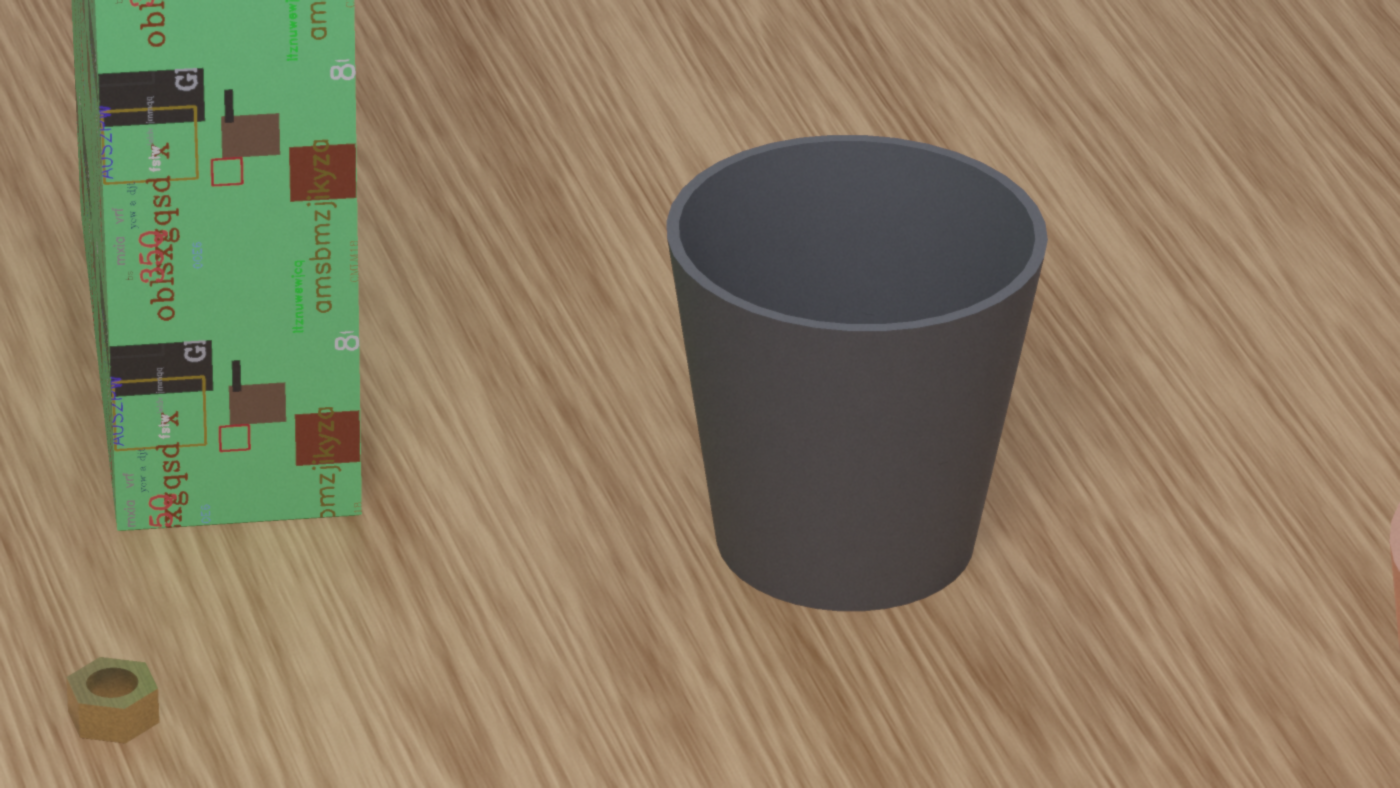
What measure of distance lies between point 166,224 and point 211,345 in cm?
3.6

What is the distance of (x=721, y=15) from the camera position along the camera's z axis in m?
1.684

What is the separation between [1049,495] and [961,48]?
0.750ft

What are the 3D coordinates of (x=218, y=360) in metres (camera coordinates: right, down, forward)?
(-0.117, -0.008, 1.434)

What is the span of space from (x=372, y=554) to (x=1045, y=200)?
24.7 centimetres

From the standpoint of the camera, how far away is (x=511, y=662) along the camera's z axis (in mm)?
1413

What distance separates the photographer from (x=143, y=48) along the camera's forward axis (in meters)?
1.384

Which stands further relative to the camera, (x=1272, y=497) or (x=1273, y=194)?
(x=1273, y=194)

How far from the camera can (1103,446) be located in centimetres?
149.8

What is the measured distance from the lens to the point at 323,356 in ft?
4.716

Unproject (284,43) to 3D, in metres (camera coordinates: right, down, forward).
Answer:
(-0.098, -0.082, 1.389)

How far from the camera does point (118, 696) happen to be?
4.576 feet

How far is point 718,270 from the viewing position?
56.81 inches

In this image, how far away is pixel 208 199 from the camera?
4.622 feet

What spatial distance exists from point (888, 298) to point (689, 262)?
0.082 metres

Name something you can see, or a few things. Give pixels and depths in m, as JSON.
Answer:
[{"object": "nut", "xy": [112, 700], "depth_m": 1.379}]

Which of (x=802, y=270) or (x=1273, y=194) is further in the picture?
(x=1273, y=194)
